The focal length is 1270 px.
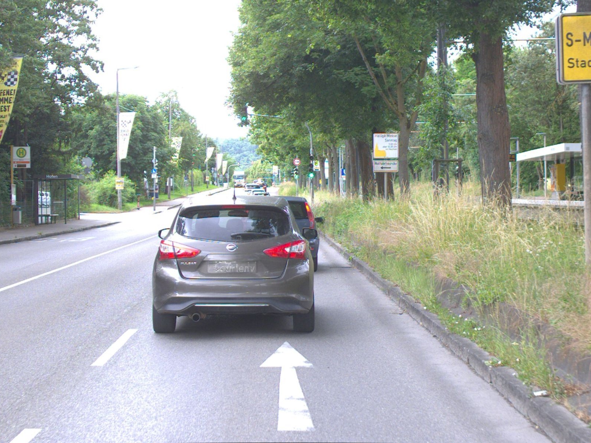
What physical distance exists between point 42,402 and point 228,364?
247 cm

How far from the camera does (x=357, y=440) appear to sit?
7946 millimetres

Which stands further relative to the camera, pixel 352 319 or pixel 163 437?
pixel 352 319

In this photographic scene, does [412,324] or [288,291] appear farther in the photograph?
[412,324]

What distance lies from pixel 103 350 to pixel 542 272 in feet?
14.3

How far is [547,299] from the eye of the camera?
35.8ft

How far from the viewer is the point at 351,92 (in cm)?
4516

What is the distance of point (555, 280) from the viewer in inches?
449

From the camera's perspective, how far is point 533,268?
42.4ft

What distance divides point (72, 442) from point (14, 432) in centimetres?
55

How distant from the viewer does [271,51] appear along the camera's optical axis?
40.9 meters

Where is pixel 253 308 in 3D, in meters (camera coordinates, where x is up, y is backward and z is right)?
(-0.88, -12.91, -0.43)

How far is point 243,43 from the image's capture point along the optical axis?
165 ft

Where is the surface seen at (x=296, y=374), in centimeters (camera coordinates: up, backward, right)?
(-131, -1095, 1)

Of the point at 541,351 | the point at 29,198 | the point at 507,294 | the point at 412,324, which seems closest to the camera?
the point at 541,351

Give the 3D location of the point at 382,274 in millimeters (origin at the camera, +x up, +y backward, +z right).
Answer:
(-920, -22094, 1517)

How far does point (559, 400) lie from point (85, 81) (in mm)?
52148

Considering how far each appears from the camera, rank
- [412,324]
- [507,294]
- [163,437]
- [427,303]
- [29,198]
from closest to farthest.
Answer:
[163,437] < [507,294] < [412,324] < [427,303] < [29,198]

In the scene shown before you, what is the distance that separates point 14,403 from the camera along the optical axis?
30.7 feet

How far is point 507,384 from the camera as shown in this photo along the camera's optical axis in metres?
9.67

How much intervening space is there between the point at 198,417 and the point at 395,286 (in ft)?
35.7

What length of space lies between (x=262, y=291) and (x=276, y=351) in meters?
0.80

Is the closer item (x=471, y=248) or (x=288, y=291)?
(x=288, y=291)
